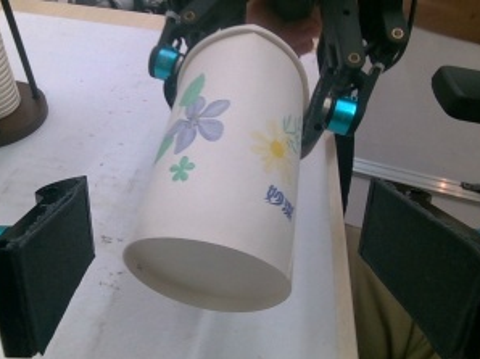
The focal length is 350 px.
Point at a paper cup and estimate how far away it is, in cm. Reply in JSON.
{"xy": [208, 251], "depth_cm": 9.6}
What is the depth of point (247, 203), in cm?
10.0
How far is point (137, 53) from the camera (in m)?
0.48
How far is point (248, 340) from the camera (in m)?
0.20
